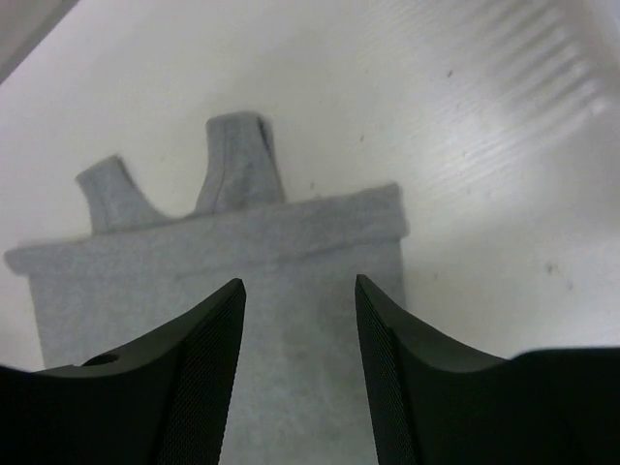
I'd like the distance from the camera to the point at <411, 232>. Approximately 9.2 in.
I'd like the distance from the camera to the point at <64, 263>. Approximately 14.2 in.
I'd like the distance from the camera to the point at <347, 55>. Approximately 9.5 in.
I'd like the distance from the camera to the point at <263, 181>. Approximately 10.6 in.
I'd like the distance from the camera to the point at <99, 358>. Approximately 3.0 in.
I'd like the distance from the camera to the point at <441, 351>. Approximately 3.1 in.
